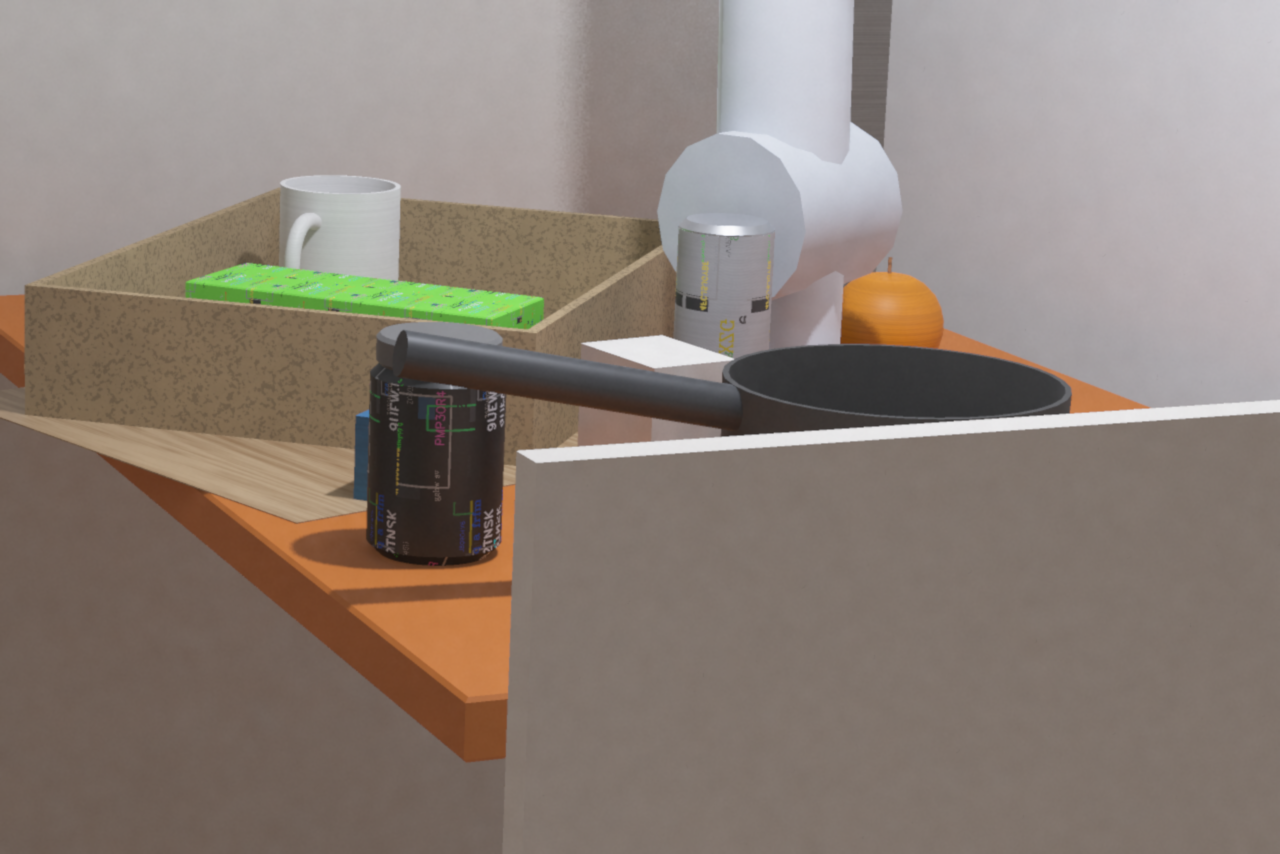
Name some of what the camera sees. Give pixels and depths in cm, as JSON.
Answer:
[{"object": "jar", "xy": [433, 460], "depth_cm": 151.9}]

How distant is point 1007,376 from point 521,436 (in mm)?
283

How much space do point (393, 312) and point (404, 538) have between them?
30.2 cm

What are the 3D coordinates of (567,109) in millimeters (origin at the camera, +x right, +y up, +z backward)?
(-53, 234, -2345)

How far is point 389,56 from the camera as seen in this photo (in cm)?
227.6

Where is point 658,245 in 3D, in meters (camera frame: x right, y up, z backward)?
(0.012, 0.120, -2.101)

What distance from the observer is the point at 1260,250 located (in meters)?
2.003

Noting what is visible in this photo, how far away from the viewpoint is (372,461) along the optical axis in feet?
5.048

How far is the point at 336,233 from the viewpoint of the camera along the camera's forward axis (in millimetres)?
1996

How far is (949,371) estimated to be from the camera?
162.3 cm

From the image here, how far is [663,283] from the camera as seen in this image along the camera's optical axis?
199.5 cm

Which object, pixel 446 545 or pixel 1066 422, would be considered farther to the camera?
pixel 446 545

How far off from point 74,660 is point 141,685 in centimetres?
5.5

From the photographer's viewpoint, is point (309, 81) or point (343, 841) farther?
point (343, 841)

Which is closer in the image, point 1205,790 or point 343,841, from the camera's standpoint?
point 1205,790

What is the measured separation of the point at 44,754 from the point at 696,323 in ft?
2.520

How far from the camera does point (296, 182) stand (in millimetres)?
2046

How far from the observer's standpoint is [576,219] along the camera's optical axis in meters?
2.112
